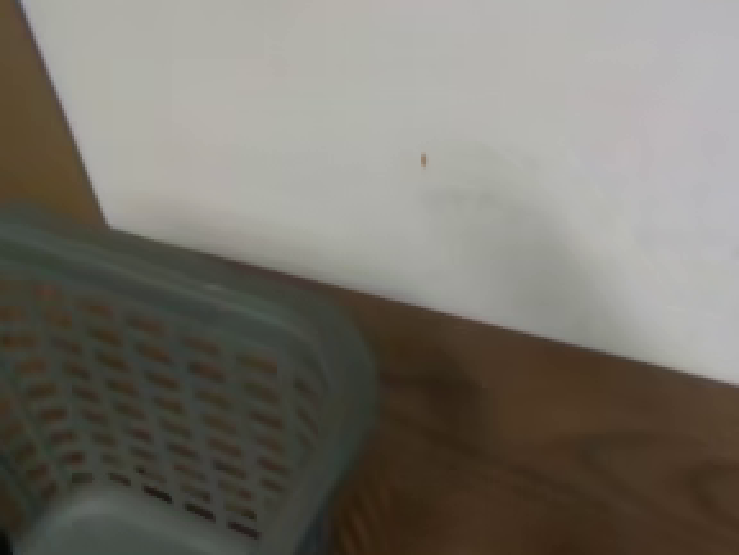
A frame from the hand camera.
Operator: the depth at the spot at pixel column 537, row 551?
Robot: 23.8 in
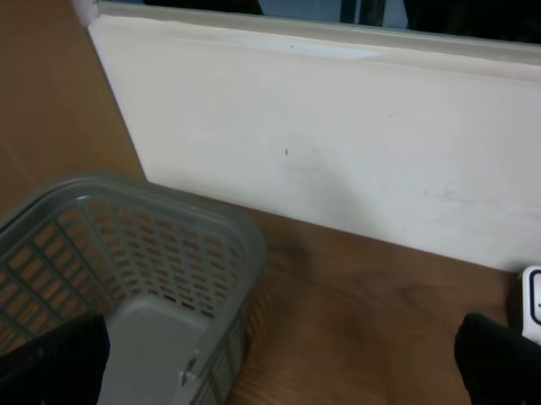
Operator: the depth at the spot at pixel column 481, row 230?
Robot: 24.2 in
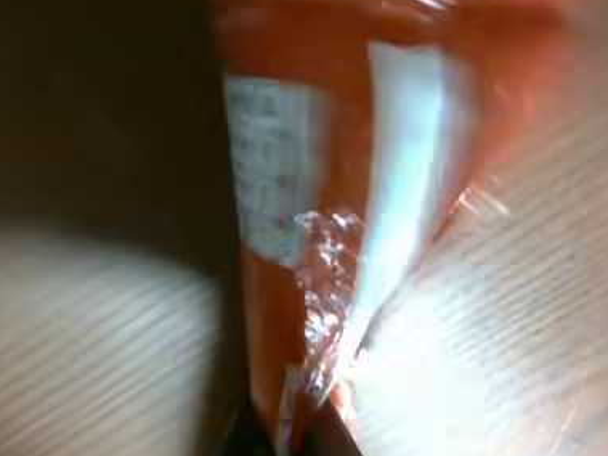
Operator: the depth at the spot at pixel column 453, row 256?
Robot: 4.9 in
